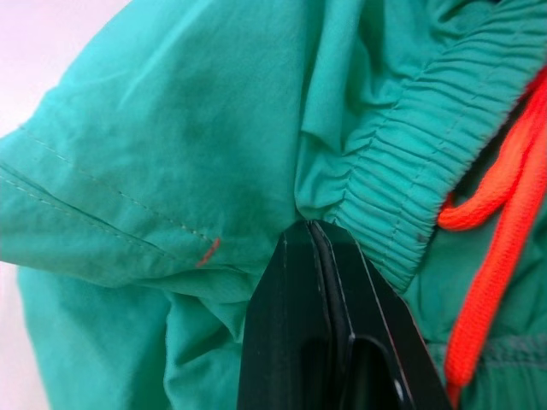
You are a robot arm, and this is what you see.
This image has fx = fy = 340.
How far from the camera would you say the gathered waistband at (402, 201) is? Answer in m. 0.083
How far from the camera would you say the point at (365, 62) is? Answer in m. 0.088
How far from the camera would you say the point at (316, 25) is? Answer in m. 0.083
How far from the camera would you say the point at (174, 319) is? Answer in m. 0.091
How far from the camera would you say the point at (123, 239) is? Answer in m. 0.076
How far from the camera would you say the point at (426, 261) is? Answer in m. 0.085
